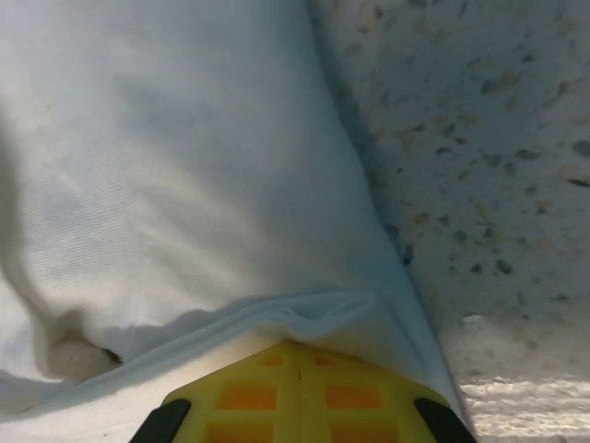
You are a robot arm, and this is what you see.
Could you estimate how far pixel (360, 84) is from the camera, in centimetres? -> 6.5
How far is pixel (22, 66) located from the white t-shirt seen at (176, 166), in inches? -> 1.7
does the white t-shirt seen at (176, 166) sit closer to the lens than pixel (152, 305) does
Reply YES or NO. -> YES
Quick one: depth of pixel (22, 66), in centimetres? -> 8.1
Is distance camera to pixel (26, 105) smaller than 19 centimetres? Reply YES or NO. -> YES
